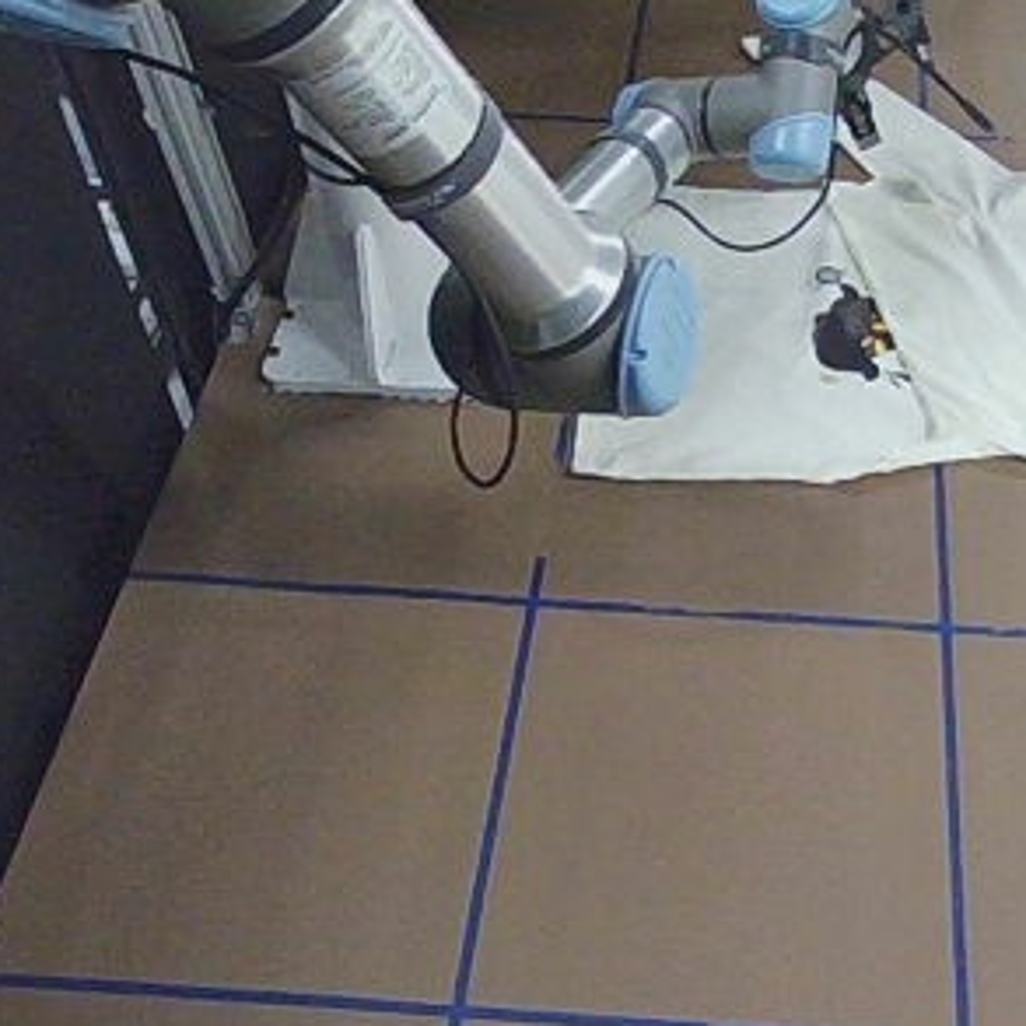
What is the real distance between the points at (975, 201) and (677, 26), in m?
0.562
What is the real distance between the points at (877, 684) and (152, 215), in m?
0.890
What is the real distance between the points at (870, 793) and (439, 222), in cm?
60.1
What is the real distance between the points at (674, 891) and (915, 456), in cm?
54.3
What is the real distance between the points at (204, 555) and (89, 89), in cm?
44.8
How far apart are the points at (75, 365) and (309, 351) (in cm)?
28.0
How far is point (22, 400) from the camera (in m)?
1.129
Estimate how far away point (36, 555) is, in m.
1.171
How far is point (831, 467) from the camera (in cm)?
134.4
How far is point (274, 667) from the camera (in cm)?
121.3
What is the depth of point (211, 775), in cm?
114.7
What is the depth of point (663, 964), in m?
1.045
